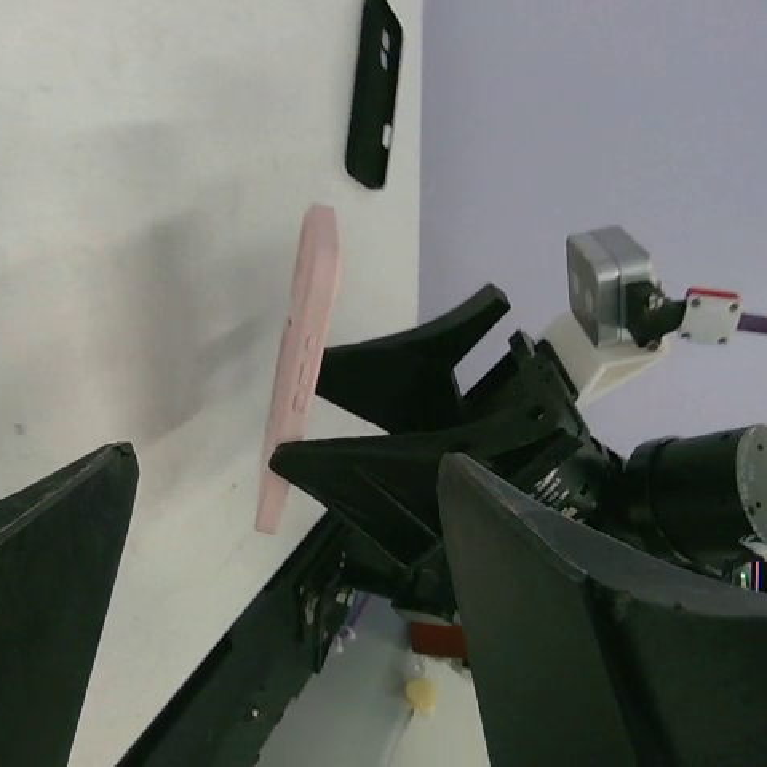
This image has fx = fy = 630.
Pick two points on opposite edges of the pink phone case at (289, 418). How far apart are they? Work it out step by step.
Physical size ≈ 15.1 cm
Edges: (269, 533), (328, 206)
Size in the image = √((328 − 269)² + (533 − 206)²) = 332 px
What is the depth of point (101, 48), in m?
0.281
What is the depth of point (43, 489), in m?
0.112
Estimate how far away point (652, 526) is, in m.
0.279
